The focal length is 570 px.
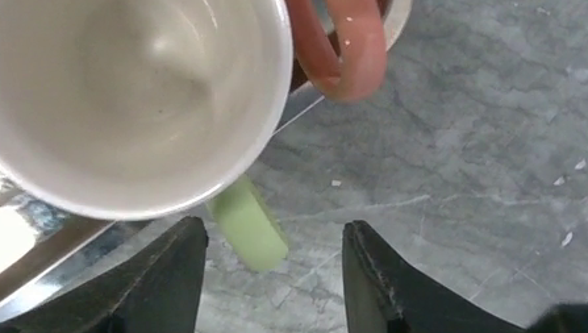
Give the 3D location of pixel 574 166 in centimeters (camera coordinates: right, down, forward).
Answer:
(14.2, 0.0, 28.7)

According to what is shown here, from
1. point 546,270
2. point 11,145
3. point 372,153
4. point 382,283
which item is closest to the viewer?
point 382,283

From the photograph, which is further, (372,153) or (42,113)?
(372,153)

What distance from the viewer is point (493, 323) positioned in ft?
0.271

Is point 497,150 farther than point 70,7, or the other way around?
point 497,150

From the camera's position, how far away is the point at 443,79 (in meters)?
0.265

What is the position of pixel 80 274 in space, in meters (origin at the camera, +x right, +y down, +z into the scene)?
(-0.090, 0.045, 0.241)

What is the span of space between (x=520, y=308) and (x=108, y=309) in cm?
25.9

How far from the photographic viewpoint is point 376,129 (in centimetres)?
26.2

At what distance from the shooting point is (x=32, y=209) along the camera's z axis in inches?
9.22

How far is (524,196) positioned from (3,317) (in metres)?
0.243

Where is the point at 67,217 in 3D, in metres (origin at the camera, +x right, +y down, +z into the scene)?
(-0.094, 0.021, 0.238)

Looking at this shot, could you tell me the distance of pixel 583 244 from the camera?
0.296 meters

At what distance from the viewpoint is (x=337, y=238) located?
0.266 metres

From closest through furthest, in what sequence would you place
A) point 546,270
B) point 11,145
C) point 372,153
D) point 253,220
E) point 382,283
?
1. point 382,283
2. point 11,145
3. point 253,220
4. point 372,153
5. point 546,270

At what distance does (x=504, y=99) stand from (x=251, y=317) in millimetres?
158

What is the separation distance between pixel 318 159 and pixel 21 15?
0.147 metres

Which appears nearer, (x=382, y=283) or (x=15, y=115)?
(x=382, y=283)

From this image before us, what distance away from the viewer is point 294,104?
0.245 m

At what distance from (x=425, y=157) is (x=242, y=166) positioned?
145 mm

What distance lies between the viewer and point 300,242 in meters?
0.263

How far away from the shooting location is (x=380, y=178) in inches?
10.47

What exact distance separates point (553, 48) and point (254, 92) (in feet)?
0.621
